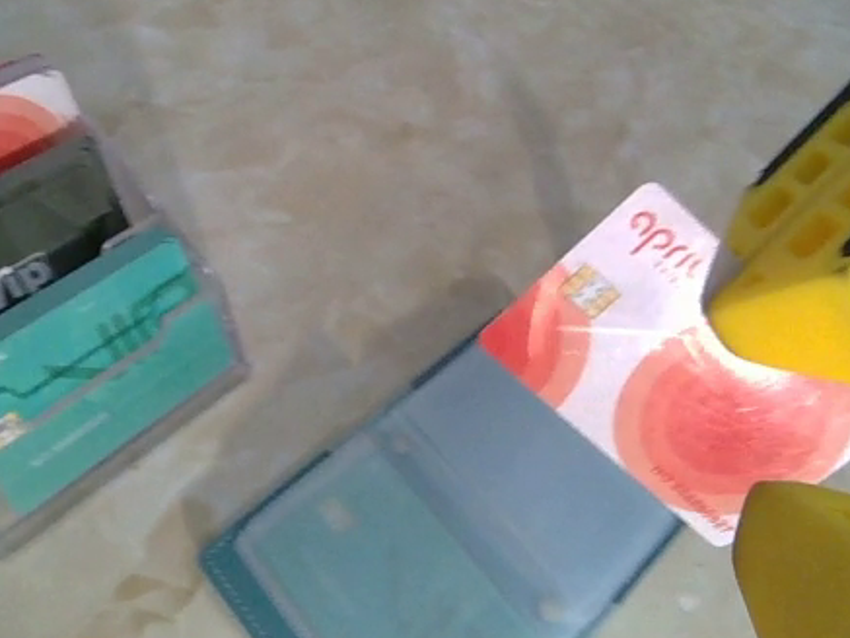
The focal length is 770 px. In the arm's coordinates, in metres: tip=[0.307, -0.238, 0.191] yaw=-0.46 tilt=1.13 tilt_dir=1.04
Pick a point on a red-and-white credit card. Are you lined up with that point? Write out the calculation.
Red-and-white credit card: at (673, 389)
Going straight down, the gripper lands: below the picture
Gap right in the picture: about 0.083 m
Gap up in the picture: about 0.050 m
Picture right, in the arm's axes = (cos(yaw), sin(yaw)) = (cos(-0.46), sin(-0.46)) = (0.896, -0.444)
Picture up, in the arm's axes = (-sin(yaw), cos(yaw)) = (0.444, 0.896)
Move = gap right * picture right + gap up * picture up = 0.083 * (0.896, -0.444) + 0.050 * (0.444, 0.896) = (0.097, 0.008) m
Goal = tip + move = (0.307, -0.238) + (0.097, 0.008) = (0.404, -0.230) m
Distance to move = sqrt(0.097^2 + 0.008^2) = 0.097 m
Lined up (within 0.02 m)? 0.097 >= 0.02, so no
